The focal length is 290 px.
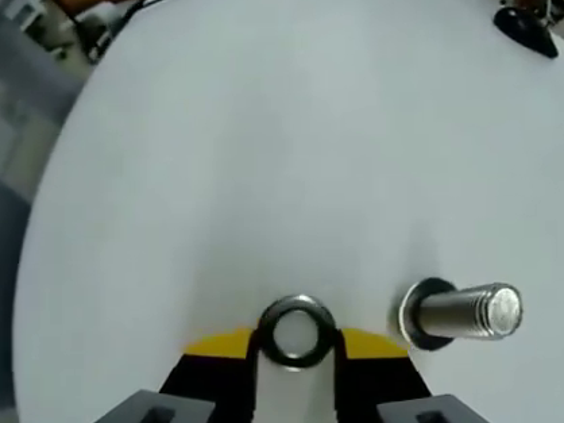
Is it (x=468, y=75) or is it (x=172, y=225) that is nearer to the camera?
(x=172, y=225)

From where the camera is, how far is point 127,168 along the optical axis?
0.516 ft

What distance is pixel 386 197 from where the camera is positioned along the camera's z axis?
14.5cm

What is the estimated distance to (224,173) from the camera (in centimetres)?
15.3

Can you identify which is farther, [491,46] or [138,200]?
[491,46]

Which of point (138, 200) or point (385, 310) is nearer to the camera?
point (385, 310)

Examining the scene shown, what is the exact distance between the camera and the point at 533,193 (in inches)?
5.60

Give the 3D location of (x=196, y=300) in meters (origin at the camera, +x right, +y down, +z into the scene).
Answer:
(-0.042, 0.044, 0.131)

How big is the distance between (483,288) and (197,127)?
0.166 metres

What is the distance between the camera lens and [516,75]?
182 millimetres

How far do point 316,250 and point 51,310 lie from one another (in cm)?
16.7

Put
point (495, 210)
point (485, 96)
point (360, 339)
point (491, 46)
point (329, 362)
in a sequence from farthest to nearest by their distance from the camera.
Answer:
1. point (491, 46)
2. point (485, 96)
3. point (495, 210)
4. point (329, 362)
5. point (360, 339)

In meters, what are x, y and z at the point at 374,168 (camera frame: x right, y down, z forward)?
(0.051, -0.024, 0.151)

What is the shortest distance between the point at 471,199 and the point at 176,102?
19.7 cm

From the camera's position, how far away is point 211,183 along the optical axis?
0.151 metres

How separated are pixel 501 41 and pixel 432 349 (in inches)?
12.32

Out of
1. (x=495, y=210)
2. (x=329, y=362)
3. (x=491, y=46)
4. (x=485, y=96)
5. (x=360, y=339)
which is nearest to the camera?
(x=360, y=339)

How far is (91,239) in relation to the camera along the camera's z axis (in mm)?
143

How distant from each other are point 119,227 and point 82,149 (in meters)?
0.075

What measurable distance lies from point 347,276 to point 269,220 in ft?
0.155

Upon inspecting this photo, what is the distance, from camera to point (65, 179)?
0.518 ft

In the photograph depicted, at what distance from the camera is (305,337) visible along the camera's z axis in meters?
0.124

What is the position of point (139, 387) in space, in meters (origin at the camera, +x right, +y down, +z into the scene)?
(-0.075, 0.092, 0.116)
